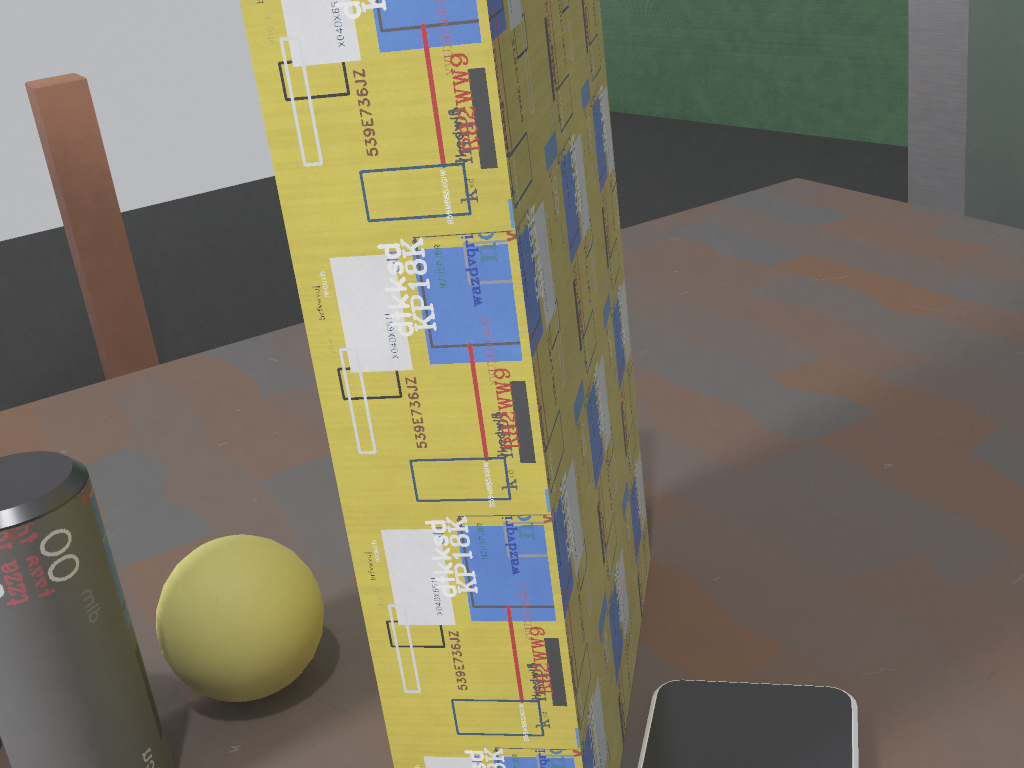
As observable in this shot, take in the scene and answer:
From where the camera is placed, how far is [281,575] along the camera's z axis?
49.0 centimetres

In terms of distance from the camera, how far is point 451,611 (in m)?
0.35

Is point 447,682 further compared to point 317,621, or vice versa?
point 317,621

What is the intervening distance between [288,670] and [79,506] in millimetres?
120

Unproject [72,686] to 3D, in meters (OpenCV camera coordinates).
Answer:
(-0.148, 0.102, 0.420)

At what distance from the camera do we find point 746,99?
15.435ft

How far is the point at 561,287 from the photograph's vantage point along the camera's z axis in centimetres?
36.5

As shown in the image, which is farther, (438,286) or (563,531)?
(563,531)

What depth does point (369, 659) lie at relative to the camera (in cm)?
52.7

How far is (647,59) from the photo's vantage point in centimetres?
505.1

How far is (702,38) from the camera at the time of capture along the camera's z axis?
4777mm

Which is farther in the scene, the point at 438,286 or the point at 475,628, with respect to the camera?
the point at 475,628

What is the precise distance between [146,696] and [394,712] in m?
0.12

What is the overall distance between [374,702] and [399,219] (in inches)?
10.11

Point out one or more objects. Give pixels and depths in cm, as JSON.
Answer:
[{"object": "ball", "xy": [239, 618], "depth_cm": 47.5}]

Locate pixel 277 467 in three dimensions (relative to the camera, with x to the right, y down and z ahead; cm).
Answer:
(-13.3, 4.7, 70.9)

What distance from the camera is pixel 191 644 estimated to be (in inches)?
18.78

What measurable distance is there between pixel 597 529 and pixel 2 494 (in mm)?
195
